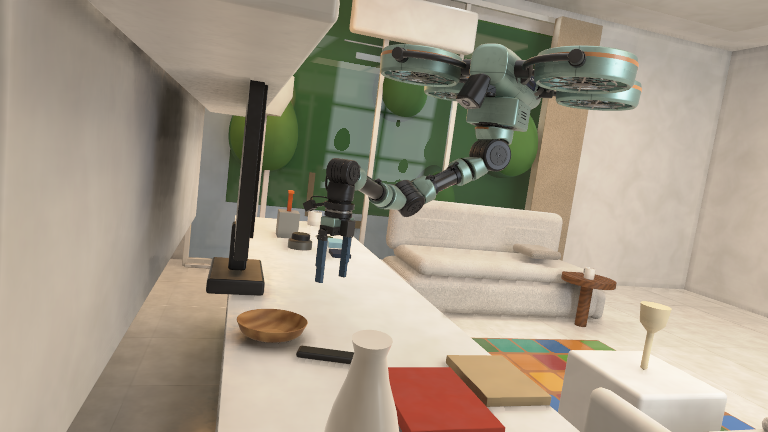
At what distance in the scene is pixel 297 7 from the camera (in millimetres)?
558

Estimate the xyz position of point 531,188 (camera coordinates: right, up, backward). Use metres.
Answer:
(1.552, 0.289, -5.210)

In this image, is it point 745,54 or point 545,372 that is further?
point 745,54

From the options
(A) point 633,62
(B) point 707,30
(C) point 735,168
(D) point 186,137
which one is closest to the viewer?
(A) point 633,62

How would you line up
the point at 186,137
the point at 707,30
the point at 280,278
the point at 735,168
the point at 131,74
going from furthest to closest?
1. the point at 735,168
2. the point at 707,30
3. the point at 186,137
4. the point at 280,278
5. the point at 131,74

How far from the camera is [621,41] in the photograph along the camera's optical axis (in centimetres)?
579.0

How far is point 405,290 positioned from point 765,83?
6155 millimetres

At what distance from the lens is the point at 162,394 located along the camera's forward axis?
2305mm

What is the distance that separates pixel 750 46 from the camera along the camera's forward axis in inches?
234.68

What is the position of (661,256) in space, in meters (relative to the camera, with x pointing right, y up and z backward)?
(3.596, -0.525, -6.419)

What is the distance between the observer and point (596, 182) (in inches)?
235.41

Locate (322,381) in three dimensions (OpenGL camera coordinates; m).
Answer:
(-0.133, -0.359, -1.073)

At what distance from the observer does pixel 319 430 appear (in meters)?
0.884

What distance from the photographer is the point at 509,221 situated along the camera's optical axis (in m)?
4.867

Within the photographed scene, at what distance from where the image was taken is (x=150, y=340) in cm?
287.5

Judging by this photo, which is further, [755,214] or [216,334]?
[755,214]

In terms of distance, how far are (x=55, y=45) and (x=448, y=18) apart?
462.5 cm

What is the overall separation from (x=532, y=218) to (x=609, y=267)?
6.429ft

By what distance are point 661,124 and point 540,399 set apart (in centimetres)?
609.5

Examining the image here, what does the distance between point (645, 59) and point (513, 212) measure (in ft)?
9.169

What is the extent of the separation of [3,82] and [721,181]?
24.196 feet

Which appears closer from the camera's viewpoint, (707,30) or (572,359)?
(572,359)

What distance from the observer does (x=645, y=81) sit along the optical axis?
234.68 inches
